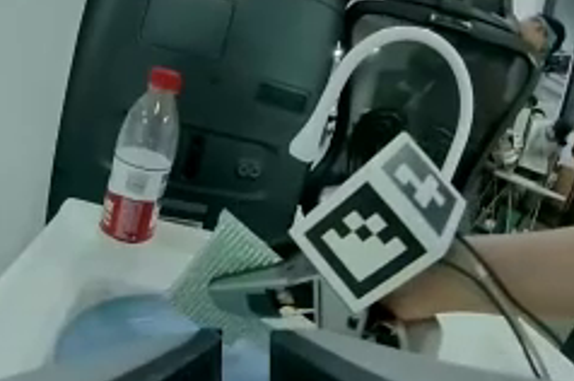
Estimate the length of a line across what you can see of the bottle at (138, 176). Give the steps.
True size ≈ 19.2 cm
Edge pixels: (121, 239), (168, 69)
Size in the image = sqrt((168 - 121)^2 + (239 - 69)^2) = 176 px
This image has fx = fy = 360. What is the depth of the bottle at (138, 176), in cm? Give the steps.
Distance from the camera = focal length * true size / size in the image = 360 * 19.2 / 176 = 39.3 cm
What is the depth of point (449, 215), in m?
0.196
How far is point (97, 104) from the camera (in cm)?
65.7
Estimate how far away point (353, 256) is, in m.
0.197
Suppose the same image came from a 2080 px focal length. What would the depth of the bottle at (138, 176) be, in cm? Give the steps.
Distance from the camera = focal length * true size / size in the image = 2080 * 19.2 / 176 = 226.9 cm
